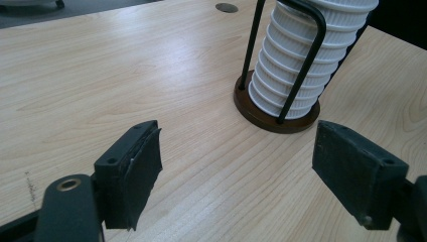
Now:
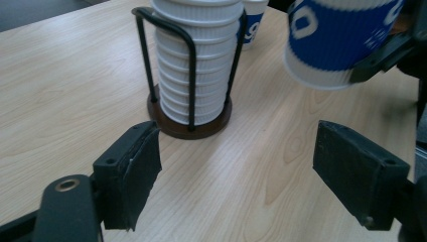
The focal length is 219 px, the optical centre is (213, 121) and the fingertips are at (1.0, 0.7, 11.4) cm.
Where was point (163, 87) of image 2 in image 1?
[263, 72]
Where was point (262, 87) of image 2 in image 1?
[348, 95]
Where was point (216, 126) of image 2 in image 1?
[304, 124]
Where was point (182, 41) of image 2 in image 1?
[311, 25]
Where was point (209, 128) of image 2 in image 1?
[297, 124]
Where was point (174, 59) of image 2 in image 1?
[292, 44]
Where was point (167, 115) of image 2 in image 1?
[255, 104]
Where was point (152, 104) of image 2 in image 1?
[239, 91]
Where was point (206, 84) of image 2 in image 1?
[315, 75]
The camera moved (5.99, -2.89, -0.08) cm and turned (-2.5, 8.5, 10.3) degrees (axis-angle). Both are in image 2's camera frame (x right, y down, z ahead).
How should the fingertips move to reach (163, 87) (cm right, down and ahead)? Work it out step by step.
Same point in image 1: (263, 72)
Lens distortion: small
With the camera's turn undone = (263, 72) rotated by (2.5, -8.5, -10.3) degrees = (220, 58)
Disparity in x = 220 - 163 = 57 px
Pixels from centre = 220 - 213 = 7 px
Depth = (focal length × move right - pixels from centre × move ahead) / disparity = (219 × 5.99 - 7 × (-0.08)) / 57 = (1311.81 - (-0.56)) / 57 = 1312.37 / 57 = 23.0 cm
Right of the camera = (x - centre x) × depth / focal length = (163 - 213) × 23.0 / 219 = -5.3 cm
Down from the camera = (y - centre y) × depth / focal length = (87 - 121) × 23.0 / 219 = -3.6 cm
From the fingertips = (right, down, depth) - fingertips = (-5.3, -3.6, 23.0) - (1.0, 0.7, 11.4) = (-6.3, -4.3, 11.6) cm
Would closing now pinch that exact spot? no
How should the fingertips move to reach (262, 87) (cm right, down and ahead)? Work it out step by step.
Same point in image 1: (348, 95)
Lens distortion: small
With the camera's turn undone = (348, 95) rotated by (2.5, -8.5, -10.3) degrees = (301, 68)
Disparity in x = 301 - 262 = 39 px
Pixels from centre = 301 - 213 = 88 px
Depth = (focal length × move right - pixels from centre × move ahead) / disparity = (219 × 5.99 - 88 × (-0.08)) / 39 = (1311.81 - (-7.04)) / 39 = 1318.85 / 39 = 33.8 cm
Right of the camera = (x - centre x) × depth / focal length = (262 - 213) × 33.8 / 219 = 7.6 cm
Down from the camera = (y - centre y) × depth / focal length = (87 - 121) × 33.8 / 219 = -5.2 cm
From the fingertips = (right, down, depth) - fingertips = (7.6, -5.2, 33.8) - (1.0, 0.7, 11.4) = (6.6, -5.9, 22.4) cm
Would closing now pinch that exact spot? no
